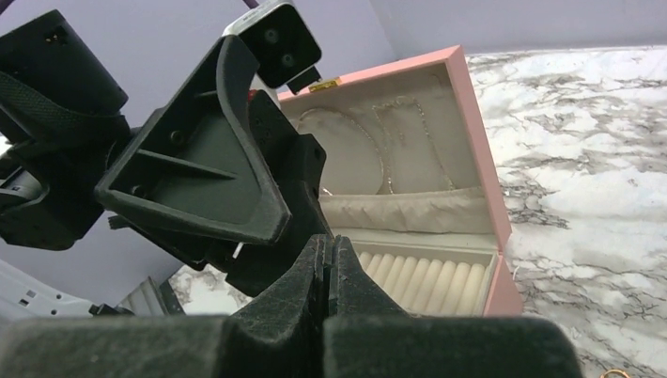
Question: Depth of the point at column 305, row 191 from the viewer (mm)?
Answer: 216mm

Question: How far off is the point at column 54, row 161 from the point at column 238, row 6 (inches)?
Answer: 24.8in

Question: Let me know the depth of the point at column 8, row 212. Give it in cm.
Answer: 25.9cm

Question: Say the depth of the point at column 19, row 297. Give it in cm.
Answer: 43.0cm

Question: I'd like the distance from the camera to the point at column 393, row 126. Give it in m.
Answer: 0.347m

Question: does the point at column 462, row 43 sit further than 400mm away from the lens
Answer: yep

